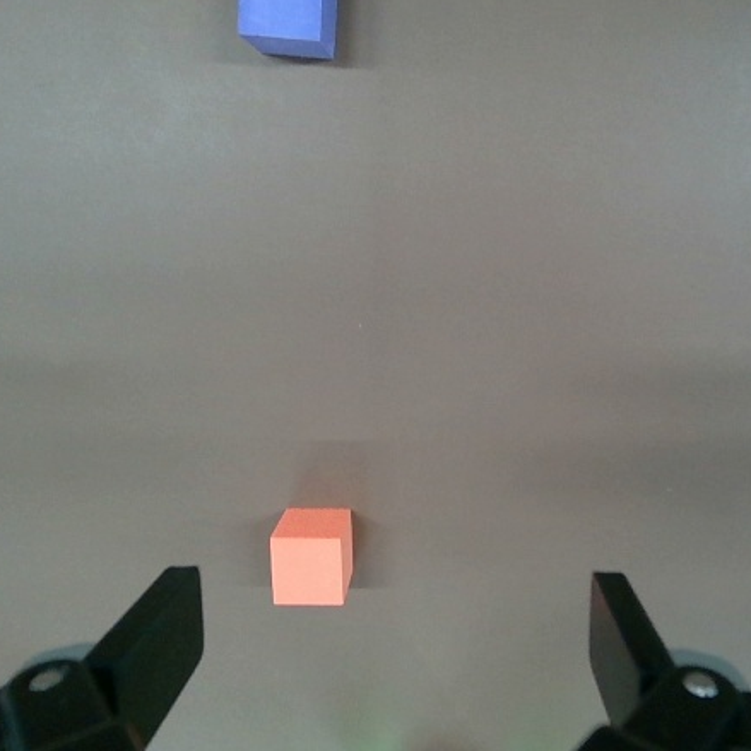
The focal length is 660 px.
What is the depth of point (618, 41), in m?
0.528
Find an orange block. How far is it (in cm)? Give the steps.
Location: (313, 538)
Edges: (311, 508), (311, 604)
Apparent span = 604 - 508 = 96 px
True span ≈ 8.2 cm
Distance from the camera = focal length × true span / apparent span = 660 × 8.2 / 96 = 56.4 cm
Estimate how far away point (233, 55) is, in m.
0.529
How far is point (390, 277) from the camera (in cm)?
56.6
